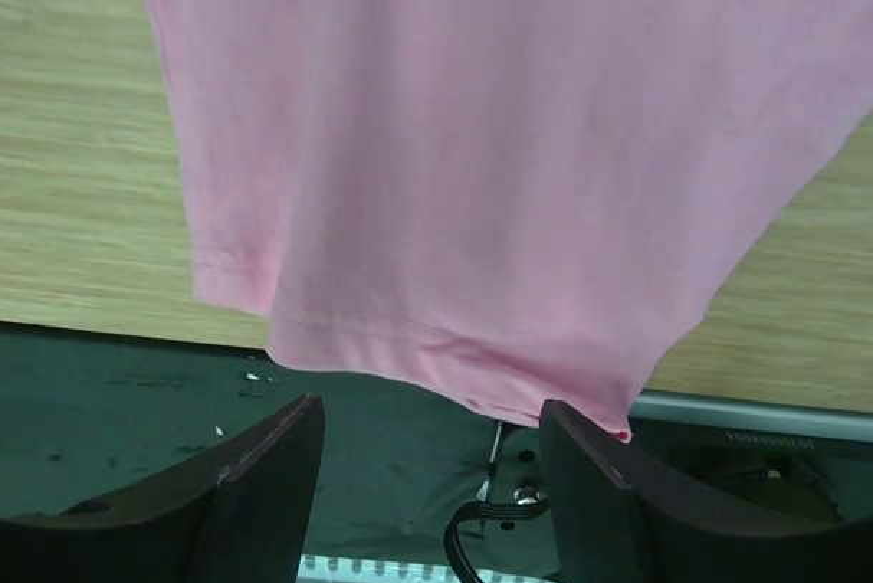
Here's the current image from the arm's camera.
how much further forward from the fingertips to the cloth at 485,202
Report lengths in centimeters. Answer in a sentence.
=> The forward distance from the fingertips along the tool axis to the cloth at 485,202 is 5.8 cm.
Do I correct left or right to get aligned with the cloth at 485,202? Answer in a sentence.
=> With respect to the fingers, the cloth at 485,202 is located on the right.
